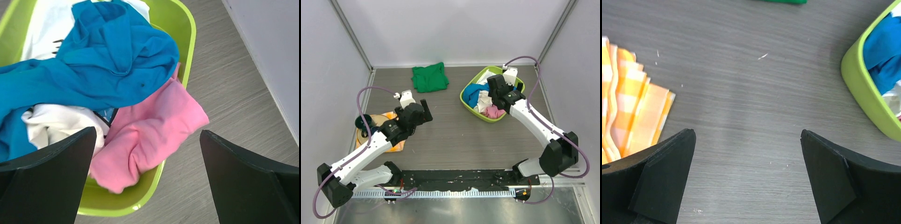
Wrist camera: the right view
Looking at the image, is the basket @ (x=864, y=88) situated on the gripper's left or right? right
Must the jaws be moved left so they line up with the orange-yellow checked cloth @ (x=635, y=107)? yes
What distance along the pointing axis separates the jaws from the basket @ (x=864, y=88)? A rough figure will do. 17 cm
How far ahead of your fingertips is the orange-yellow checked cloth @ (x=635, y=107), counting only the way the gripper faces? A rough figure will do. 11 cm
